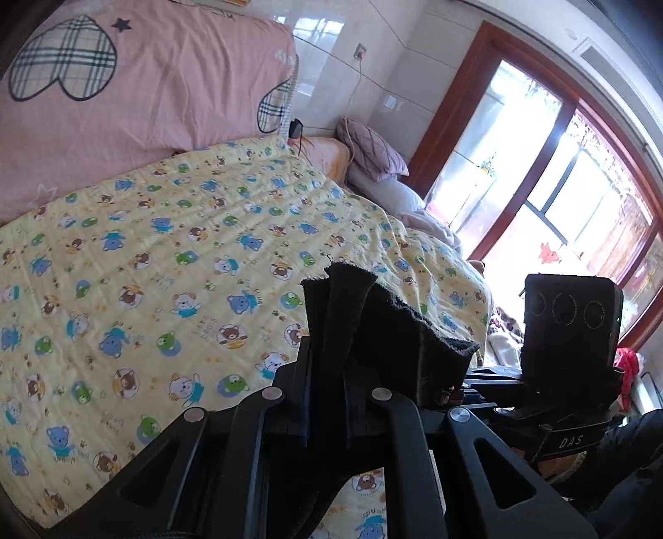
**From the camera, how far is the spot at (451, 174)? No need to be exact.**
~160 cm

